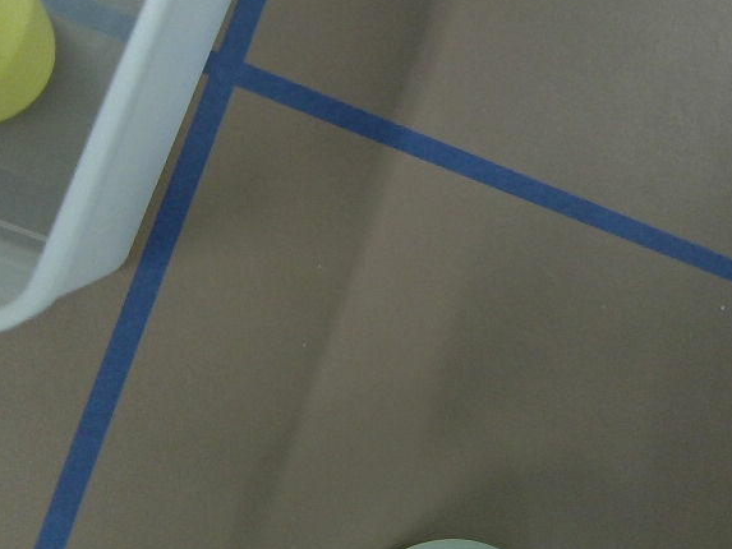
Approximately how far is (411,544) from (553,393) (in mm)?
84

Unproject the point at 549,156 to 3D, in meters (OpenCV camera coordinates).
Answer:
(0.077, -0.050, 0.247)

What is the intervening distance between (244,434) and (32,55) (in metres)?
0.15

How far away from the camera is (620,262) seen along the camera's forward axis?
253 millimetres

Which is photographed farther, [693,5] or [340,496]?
[693,5]

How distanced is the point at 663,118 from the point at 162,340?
228mm

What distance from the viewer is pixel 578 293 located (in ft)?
0.82

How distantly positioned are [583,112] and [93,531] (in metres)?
0.25

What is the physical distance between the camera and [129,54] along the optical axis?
5.05 inches

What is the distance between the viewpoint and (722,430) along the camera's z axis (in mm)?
262

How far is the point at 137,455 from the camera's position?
0.718 feet

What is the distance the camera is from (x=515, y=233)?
245mm

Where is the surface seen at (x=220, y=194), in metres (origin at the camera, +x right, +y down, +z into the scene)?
(-0.055, -0.030, 0.224)

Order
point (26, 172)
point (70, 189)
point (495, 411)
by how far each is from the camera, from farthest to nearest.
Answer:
point (495, 411), point (26, 172), point (70, 189)

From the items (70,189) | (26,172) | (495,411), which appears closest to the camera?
(70,189)

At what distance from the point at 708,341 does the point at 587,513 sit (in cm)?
9.3

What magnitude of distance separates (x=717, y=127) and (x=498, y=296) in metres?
0.13

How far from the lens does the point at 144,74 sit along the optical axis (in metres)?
0.14

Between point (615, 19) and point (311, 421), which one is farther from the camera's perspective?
point (615, 19)

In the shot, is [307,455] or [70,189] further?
[307,455]

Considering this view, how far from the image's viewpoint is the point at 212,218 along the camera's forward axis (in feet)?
0.73

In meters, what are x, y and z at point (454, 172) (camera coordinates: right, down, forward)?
(0.036, -0.041, 0.240)

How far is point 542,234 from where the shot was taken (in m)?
0.25
